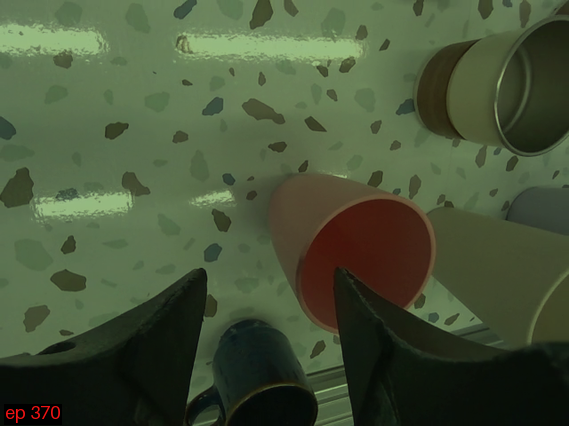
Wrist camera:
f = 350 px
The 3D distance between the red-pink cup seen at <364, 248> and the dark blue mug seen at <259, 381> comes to 0.107 m.
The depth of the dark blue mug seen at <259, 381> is 0.216 m.
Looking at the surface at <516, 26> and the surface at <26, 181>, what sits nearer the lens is the surface at <26, 181>.
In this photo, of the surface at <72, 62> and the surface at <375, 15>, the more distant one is the surface at <375, 15>.
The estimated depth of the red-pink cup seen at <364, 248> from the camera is 0.224 m.
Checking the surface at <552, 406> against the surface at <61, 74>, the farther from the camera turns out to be the surface at <61, 74>.
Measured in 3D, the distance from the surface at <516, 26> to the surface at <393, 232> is 0.217 m.
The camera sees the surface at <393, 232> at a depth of 0.201 m.
